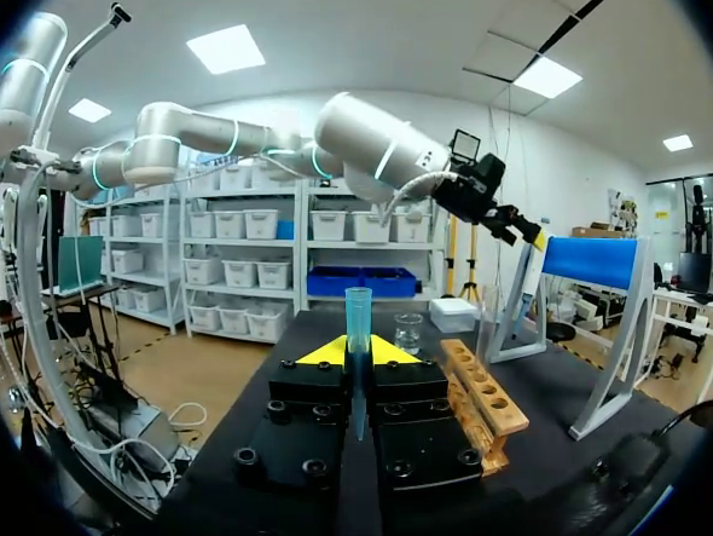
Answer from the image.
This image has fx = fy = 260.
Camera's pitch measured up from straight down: 82°
